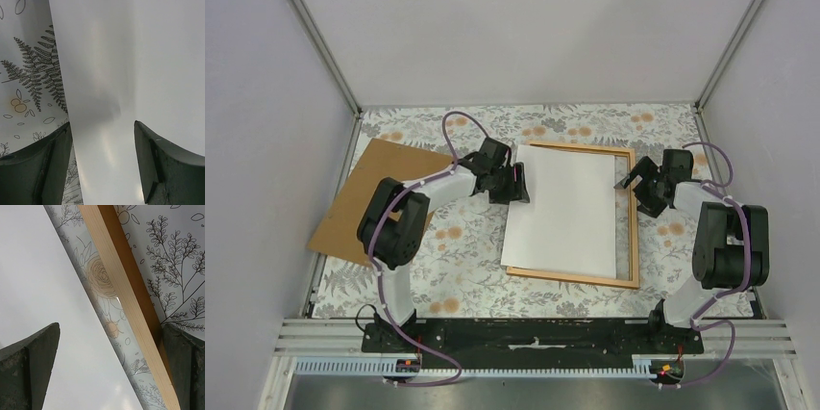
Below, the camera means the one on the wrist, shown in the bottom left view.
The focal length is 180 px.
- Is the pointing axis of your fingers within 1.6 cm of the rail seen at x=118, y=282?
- No
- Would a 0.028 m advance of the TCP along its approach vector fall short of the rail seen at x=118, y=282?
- No
